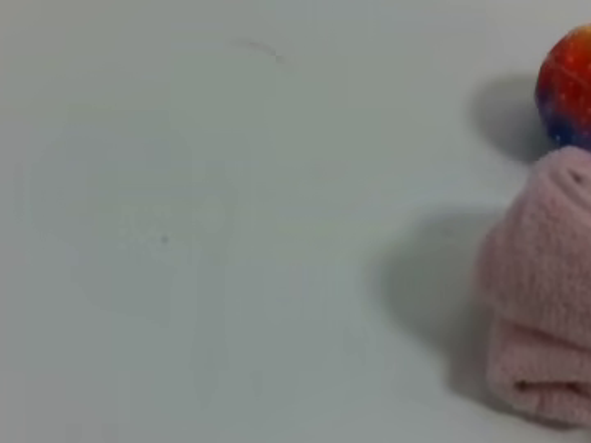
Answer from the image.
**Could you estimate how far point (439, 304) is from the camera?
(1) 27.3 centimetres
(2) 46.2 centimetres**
2

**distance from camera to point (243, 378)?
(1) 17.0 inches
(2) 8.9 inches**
1

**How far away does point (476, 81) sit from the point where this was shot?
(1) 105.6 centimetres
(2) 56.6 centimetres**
2

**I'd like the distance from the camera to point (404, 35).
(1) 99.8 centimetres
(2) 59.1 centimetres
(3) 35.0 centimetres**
2

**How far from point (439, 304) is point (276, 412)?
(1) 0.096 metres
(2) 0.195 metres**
1

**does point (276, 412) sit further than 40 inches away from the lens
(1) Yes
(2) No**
2

